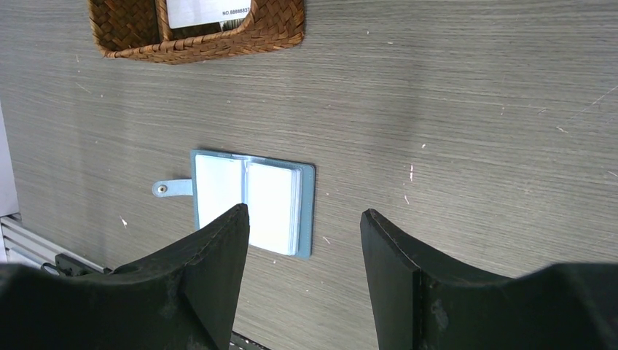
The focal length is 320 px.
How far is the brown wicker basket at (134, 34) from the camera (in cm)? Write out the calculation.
True size ≈ 20.2 cm
Edges: (93, 32), (303, 32)
Size in the image = 303 - 93 = 210 px
Distance from the camera = focal length × true size / size in the image = 320 × 20.2 / 210 = 30.8 cm
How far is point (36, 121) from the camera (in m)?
0.528
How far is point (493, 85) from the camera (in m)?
0.240
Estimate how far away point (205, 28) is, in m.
0.266
